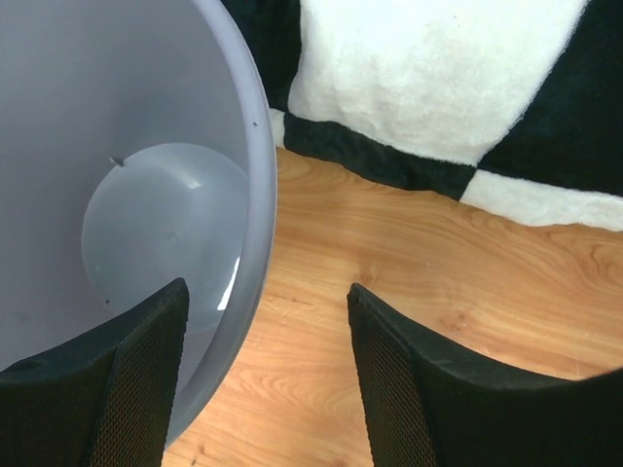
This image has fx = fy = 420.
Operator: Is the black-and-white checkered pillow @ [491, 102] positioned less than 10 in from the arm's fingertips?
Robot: Yes
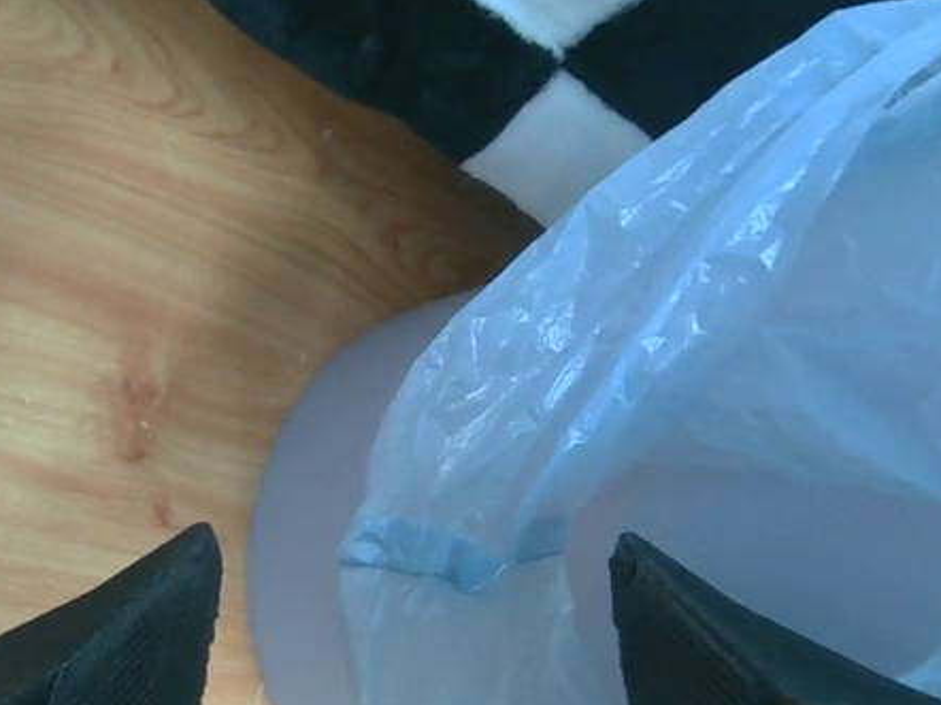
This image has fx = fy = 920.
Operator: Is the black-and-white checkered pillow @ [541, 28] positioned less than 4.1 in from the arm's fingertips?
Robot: No
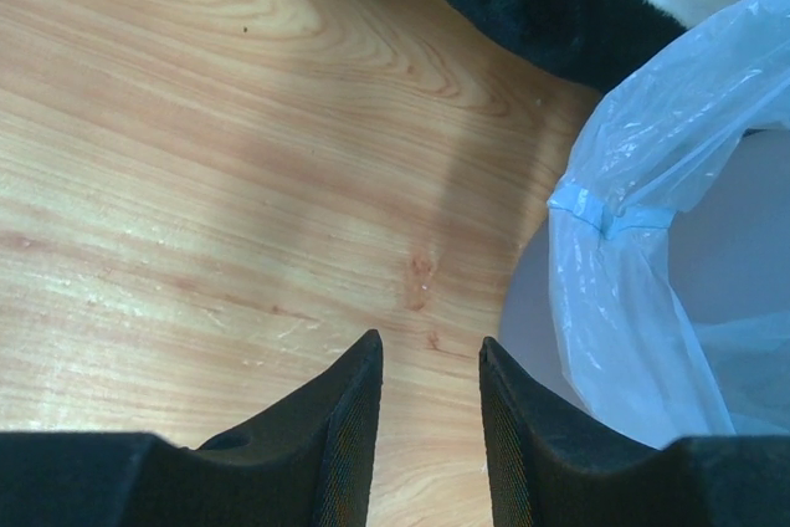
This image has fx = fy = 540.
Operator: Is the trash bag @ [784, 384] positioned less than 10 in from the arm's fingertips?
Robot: Yes
